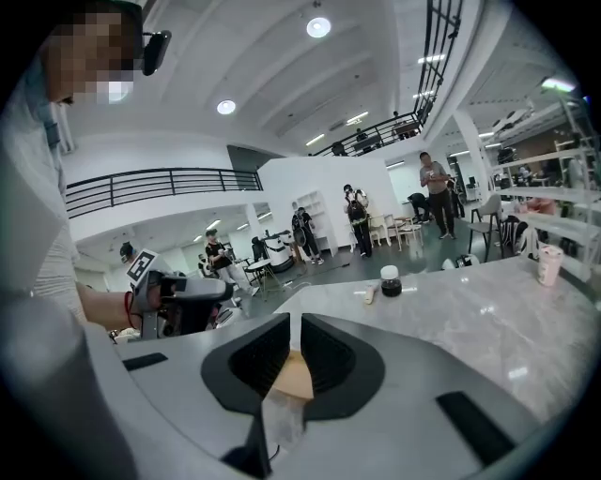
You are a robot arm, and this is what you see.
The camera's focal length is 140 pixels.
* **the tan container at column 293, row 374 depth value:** 30.4 cm
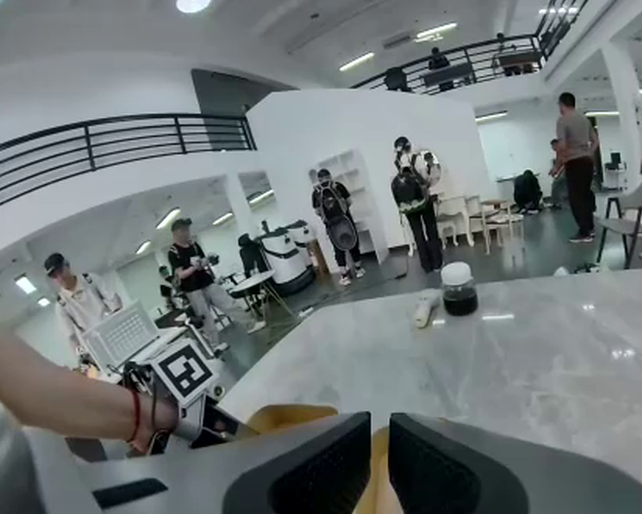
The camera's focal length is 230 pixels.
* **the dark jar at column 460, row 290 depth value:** 43.6 cm
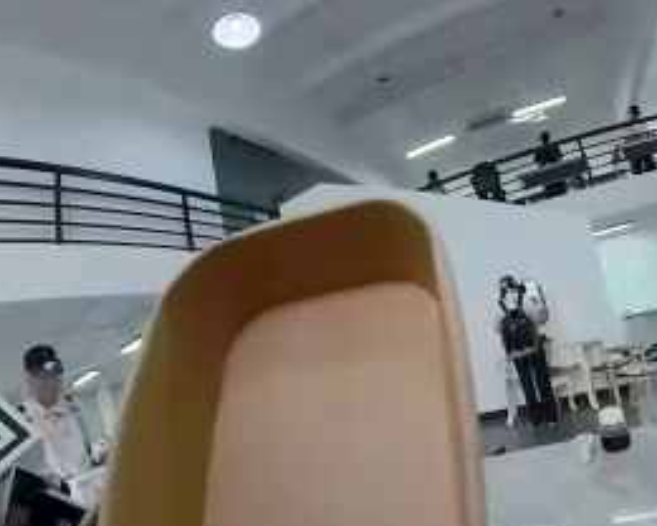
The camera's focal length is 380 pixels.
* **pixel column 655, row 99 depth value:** 428.8 cm
